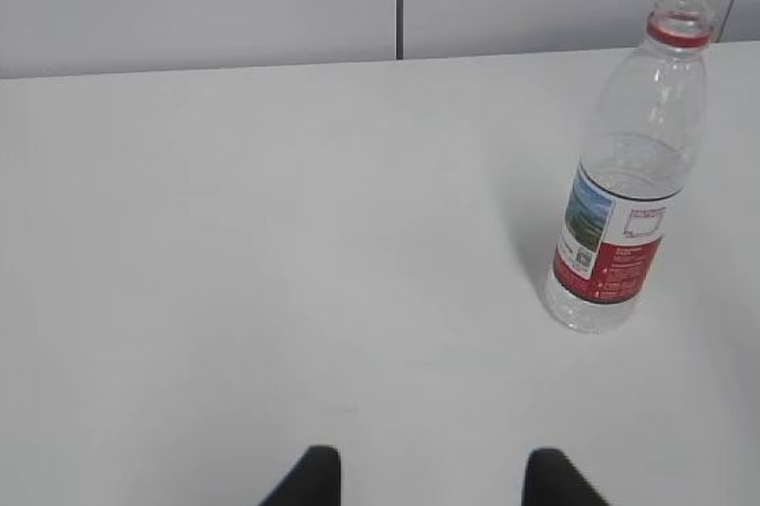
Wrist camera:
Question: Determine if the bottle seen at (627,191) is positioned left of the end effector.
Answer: No

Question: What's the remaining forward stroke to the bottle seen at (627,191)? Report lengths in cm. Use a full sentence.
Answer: The bottle seen at (627,191) lies ahead of the gripper tips, along the gripper axis, by 26.1 centimeters.

